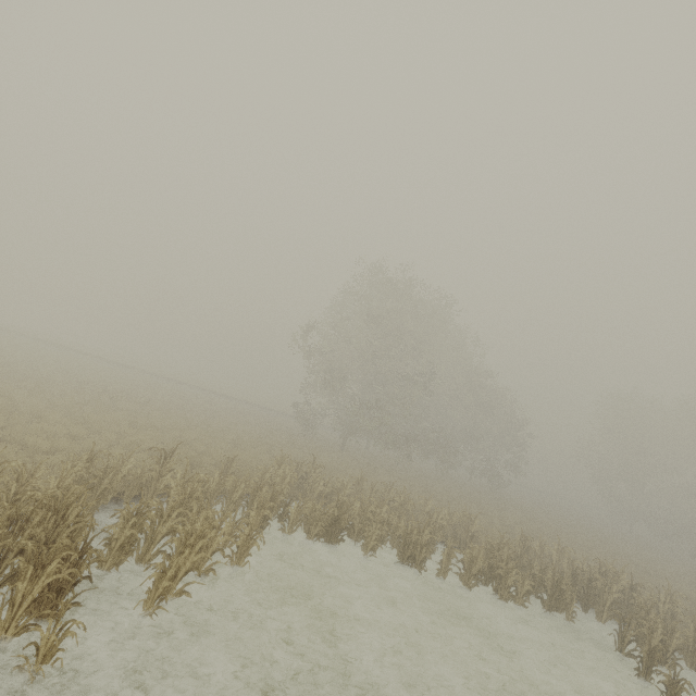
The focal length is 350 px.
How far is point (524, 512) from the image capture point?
98.6 ft

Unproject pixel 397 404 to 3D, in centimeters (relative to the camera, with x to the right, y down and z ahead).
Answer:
(396, 449, 2788)

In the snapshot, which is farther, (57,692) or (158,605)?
(158,605)

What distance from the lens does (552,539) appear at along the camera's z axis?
78.0 feet

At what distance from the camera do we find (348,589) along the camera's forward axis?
10.7m

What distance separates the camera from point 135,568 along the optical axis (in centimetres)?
778

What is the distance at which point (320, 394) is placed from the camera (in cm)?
3475

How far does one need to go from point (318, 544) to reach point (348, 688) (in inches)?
224

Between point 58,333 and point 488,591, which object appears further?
point 58,333

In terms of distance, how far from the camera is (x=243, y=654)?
275 inches

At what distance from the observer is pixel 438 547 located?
15.9 metres

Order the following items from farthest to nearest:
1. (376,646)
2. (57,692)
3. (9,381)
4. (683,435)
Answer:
(683,435) → (9,381) → (376,646) → (57,692)

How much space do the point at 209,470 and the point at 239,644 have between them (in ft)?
27.3

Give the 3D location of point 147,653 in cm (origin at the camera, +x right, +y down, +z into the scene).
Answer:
(-357, 542, 618)

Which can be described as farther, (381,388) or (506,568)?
(381,388)

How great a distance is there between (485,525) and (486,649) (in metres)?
12.8

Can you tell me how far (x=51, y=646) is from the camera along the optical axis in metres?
4.95

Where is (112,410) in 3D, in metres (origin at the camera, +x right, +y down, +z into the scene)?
(-12.87, 3.42, 19.02)

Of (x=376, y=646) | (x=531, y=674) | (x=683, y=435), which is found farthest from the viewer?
(x=683, y=435)

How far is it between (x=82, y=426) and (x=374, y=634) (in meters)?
13.9
